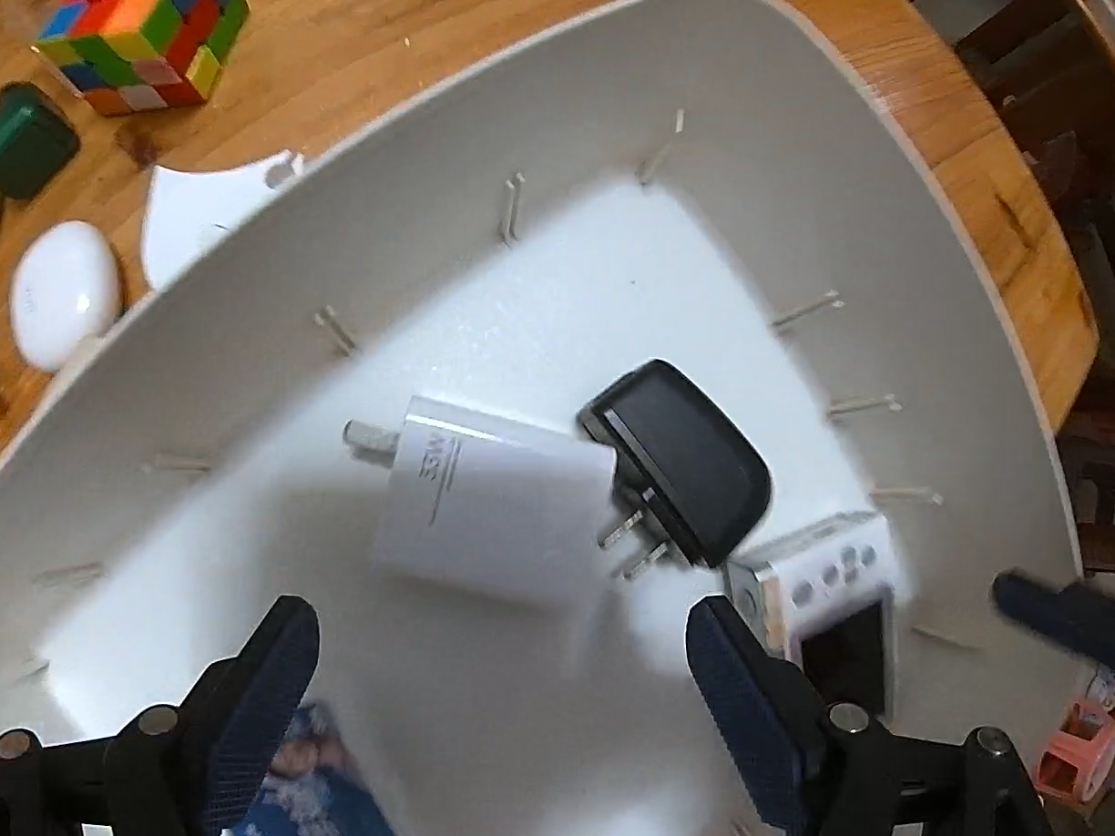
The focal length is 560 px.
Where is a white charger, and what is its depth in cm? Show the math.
Position in the image: (497, 506)
Endpoints: (451, 584), (493, 415)
Size in the image = √((493 − 451)² + (584 − 415)²) = 174 px
True size ≈ 4.3 cm
Distance = focal length × true size ÷ size in the image = 560 × 4.3 ÷ 174 = 13.8 cm
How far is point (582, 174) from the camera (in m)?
0.149
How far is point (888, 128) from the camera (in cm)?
8.6
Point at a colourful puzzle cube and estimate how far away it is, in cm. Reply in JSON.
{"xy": [174, 45], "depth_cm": 12.3}
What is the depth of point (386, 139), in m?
0.081
